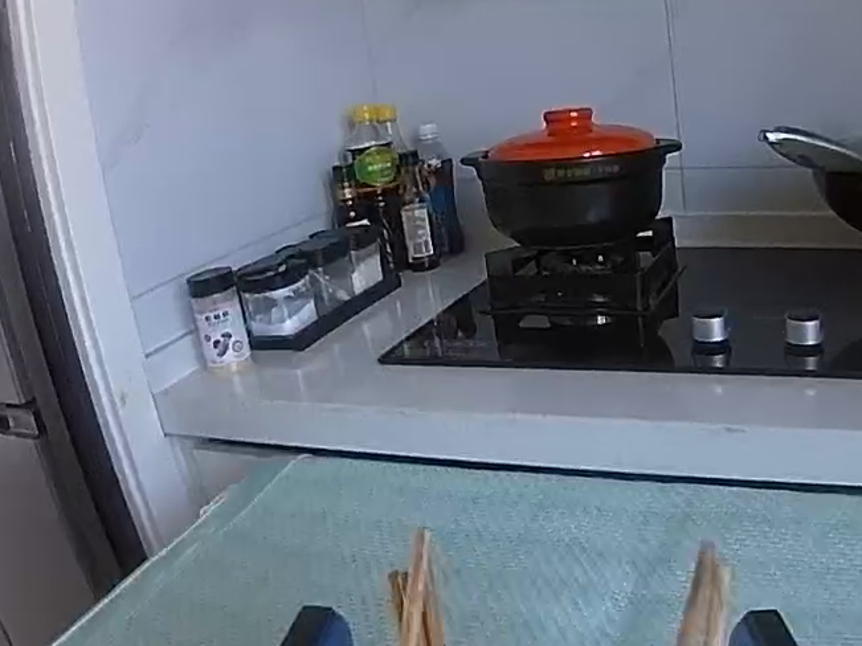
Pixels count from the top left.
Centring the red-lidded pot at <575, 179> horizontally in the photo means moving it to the left.
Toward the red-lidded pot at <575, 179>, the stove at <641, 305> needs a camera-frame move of 2.8 in to the left, 5.1 in up and 1.4 in back.
